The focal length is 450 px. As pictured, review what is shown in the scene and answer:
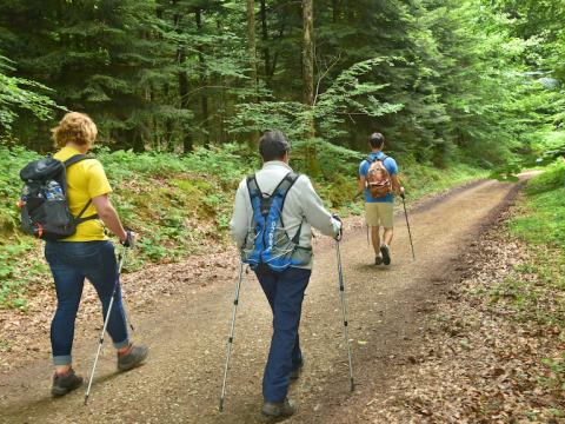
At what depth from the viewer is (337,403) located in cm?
407

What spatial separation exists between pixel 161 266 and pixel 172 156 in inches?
244

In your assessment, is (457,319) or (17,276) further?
(17,276)

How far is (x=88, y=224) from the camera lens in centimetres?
442

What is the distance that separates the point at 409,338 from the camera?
5.30 metres

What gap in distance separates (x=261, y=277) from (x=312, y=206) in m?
0.82

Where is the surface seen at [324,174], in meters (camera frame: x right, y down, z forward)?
(1.65, -1.46, 17.50)

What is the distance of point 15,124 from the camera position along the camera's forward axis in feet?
40.6

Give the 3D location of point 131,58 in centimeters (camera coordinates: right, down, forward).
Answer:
(-470, -478, 1398)

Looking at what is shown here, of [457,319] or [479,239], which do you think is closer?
[457,319]

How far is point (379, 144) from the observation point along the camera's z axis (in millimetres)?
8190

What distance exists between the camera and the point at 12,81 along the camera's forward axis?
809cm

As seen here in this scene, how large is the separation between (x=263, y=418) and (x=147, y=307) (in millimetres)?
3695

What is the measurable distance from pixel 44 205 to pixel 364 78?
54.6 feet

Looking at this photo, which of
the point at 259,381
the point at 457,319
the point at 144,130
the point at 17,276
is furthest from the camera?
the point at 144,130

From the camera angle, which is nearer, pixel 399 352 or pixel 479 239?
pixel 399 352

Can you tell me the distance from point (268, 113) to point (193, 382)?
13029 millimetres

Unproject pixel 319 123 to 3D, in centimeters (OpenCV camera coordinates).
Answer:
(145, -347, 1741)

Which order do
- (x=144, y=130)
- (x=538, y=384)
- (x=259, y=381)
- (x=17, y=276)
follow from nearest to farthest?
(x=538, y=384), (x=259, y=381), (x=17, y=276), (x=144, y=130)

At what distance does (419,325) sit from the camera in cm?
566

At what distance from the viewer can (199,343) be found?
5.62m

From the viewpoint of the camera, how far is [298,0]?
690 inches

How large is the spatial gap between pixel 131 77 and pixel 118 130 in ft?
8.34
